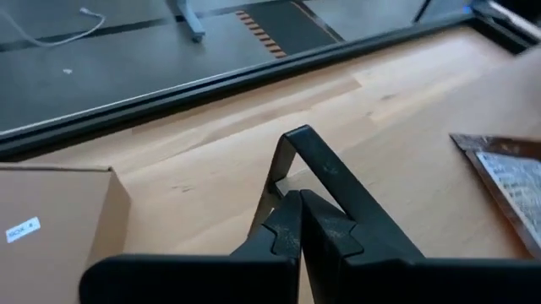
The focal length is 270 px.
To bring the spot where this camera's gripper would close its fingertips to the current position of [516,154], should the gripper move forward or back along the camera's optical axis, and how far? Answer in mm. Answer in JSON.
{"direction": "forward", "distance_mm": 35}

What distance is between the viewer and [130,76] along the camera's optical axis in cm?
144.9

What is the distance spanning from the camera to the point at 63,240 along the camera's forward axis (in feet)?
0.602

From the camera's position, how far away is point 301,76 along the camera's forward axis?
1.305 ft

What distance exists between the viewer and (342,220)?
76 millimetres

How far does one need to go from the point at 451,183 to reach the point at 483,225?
0.022 meters

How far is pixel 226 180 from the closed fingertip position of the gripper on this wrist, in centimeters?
18.4

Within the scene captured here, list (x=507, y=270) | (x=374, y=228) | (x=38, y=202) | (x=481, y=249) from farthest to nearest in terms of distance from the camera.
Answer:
(x=38, y=202)
(x=481, y=249)
(x=374, y=228)
(x=507, y=270)

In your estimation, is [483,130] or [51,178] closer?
[483,130]

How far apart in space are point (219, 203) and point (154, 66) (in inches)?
58.85

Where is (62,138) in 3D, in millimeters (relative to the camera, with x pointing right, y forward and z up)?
(-213, 276, 16)

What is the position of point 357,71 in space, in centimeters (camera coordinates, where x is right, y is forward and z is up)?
(13.3, 42.5, 12.9)

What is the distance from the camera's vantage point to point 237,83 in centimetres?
35.3

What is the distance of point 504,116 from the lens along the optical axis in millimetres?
168

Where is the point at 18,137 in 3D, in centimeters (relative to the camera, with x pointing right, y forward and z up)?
(-24.9, 26.5, 1.7)

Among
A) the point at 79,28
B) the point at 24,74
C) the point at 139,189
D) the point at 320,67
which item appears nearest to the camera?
the point at 139,189

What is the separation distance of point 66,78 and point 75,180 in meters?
1.528

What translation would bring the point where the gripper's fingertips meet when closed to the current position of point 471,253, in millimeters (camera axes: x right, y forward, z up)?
(72, 2, -22)

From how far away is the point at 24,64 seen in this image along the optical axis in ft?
4.565

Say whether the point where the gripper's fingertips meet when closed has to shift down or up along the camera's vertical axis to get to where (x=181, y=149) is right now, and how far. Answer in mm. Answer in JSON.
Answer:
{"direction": "up", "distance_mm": 24}

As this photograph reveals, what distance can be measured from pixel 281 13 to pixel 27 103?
165.5 cm

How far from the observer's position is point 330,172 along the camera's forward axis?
0.297 feet

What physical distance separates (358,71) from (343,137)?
5.65 inches

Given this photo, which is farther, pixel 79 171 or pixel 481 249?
pixel 79 171

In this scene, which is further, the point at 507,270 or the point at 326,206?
the point at 326,206

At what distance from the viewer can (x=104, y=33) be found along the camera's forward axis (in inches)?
63.94

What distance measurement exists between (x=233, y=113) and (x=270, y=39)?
5.433ft
